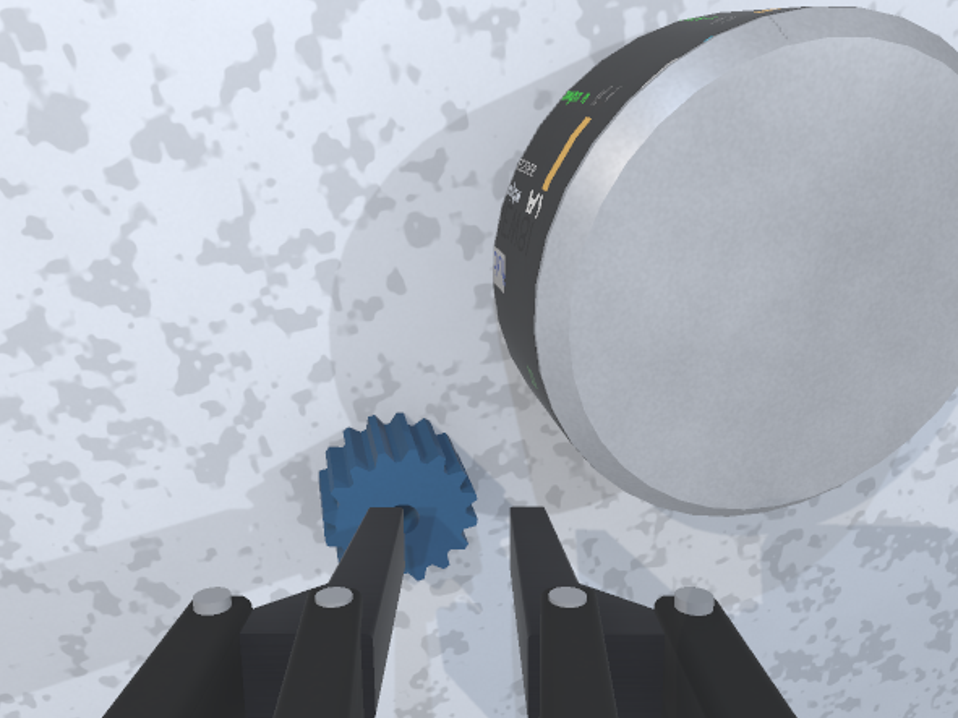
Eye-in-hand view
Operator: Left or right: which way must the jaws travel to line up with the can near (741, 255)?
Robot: right
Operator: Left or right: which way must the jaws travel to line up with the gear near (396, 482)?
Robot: left
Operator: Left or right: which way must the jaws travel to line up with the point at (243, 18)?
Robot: left
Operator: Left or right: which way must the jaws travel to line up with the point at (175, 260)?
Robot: left
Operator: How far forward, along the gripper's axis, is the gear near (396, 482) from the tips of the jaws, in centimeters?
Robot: about 1.0 centimeters
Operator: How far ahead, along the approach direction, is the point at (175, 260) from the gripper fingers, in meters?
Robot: about 0.010 meters
